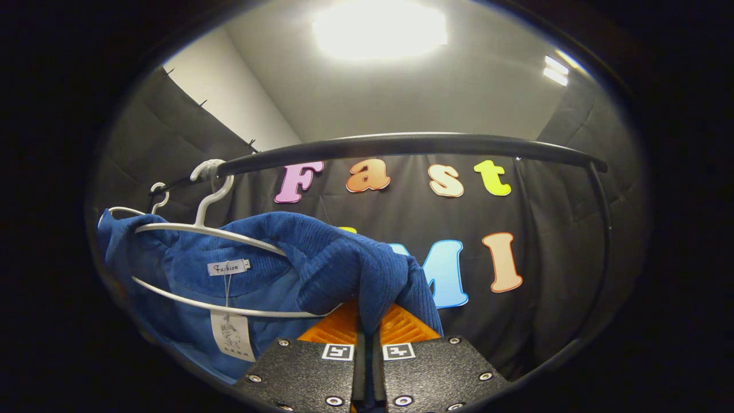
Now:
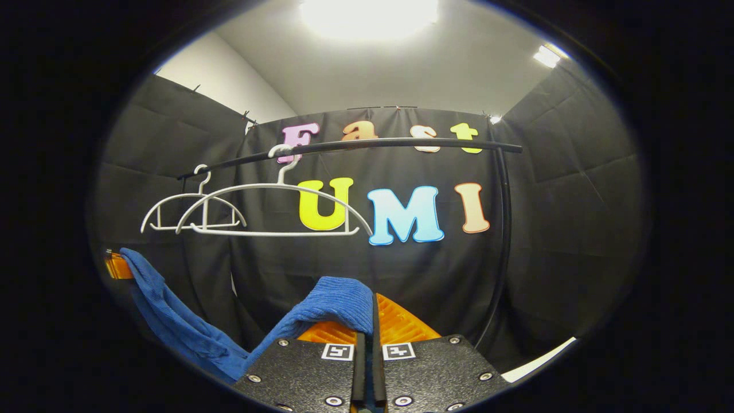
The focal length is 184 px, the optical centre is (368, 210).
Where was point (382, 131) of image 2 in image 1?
[395, 171]
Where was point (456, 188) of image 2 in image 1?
[484, 240]
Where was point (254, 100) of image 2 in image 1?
[262, 129]
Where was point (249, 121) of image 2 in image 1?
[254, 153]
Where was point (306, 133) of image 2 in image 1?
[309, 170]
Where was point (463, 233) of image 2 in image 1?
[491, 294]
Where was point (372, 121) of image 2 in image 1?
[384, 160]
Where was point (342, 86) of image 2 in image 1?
[357, 125]
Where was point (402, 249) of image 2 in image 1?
hidden
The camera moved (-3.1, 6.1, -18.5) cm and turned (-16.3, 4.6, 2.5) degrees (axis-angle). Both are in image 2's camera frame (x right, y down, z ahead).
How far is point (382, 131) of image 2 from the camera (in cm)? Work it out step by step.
In image 1: (395, 171)
Lens distortion: too large to triangulate
Estimated depth ~ 102.7 cm
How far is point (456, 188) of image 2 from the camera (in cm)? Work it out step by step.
In image 1: (484, 240)
Lens distortion: too large to triangulate
Estimated depth ~ 89.1 cm
